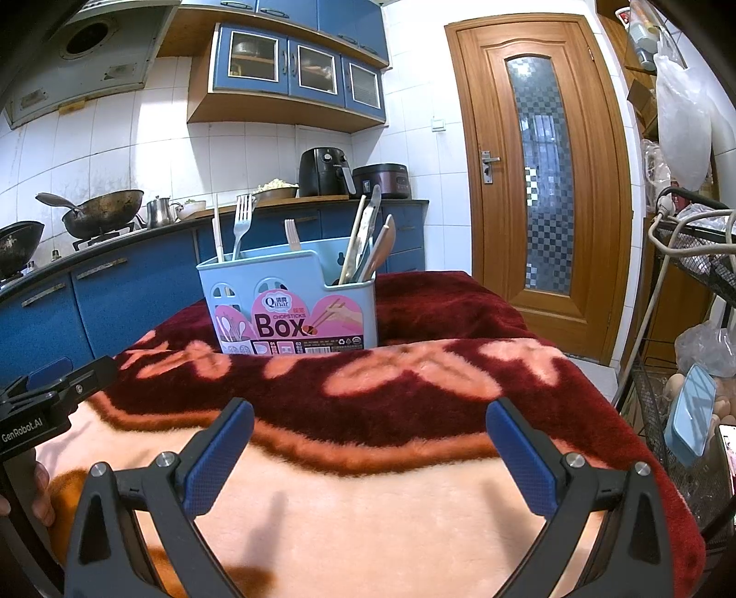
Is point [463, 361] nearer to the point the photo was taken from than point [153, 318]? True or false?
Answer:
True
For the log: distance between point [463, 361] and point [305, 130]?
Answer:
About 1647 millimetres
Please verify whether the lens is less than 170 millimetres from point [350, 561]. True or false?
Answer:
True
